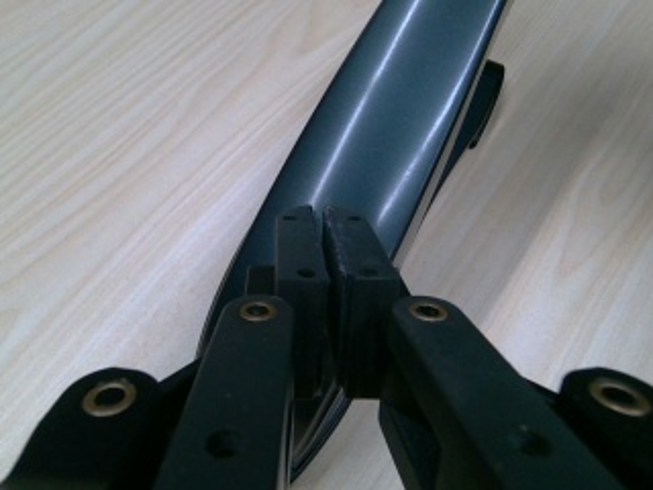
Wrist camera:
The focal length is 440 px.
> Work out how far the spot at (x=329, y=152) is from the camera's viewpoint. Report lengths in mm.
It's roughly 131 mm from the lens.
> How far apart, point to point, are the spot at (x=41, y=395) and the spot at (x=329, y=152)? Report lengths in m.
Looks like 0.144 m.
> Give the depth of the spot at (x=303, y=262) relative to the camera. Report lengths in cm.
Its depth is about 8.9 cm.
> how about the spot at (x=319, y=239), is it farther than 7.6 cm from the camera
yep
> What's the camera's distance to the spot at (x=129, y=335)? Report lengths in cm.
The spot at (x=129, y=335) sits about 17.6 cm away.
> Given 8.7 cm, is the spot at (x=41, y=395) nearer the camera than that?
nope
